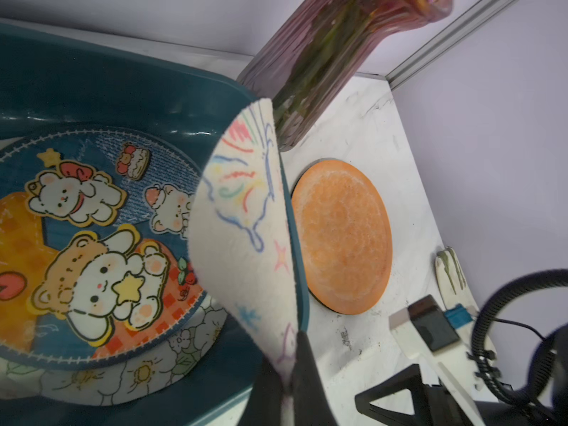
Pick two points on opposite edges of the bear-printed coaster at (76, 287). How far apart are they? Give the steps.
Real span ≈ 17.3 cm
Edges: (80, 126), (80, 369)
Apparent span = 369 - 126 = 243 px
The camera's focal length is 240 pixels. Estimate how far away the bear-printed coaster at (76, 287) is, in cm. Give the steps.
Depth = focal length * real span / apparent span = 240 * 17.3 / 243 = 17.1 cm
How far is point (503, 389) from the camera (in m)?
0.193
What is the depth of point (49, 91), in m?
0.172
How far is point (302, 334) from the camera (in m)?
0.092
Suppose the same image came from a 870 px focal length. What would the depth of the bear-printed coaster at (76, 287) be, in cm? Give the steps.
Depth = focal length * real span / apparent span = 870 * 17.3 / 243 = 61.9 cm
